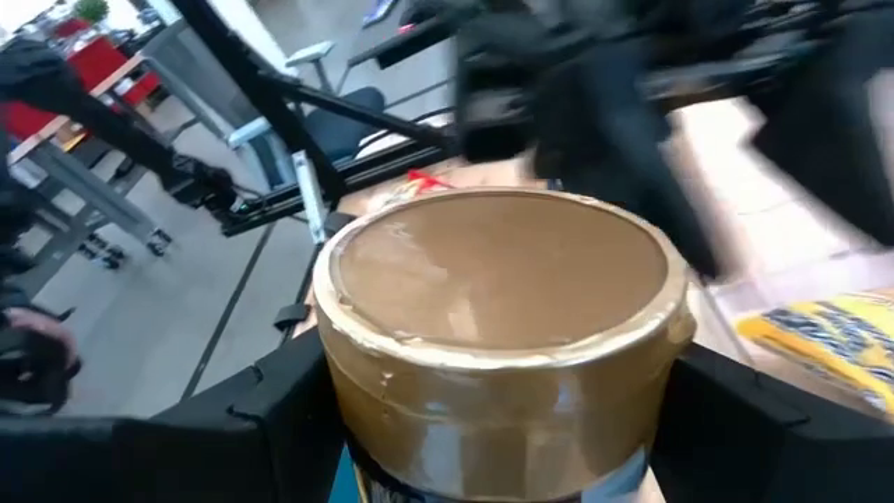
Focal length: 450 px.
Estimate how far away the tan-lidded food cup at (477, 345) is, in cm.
7.5
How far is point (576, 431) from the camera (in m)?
0.065
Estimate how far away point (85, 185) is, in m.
2.735
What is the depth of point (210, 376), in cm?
198.3
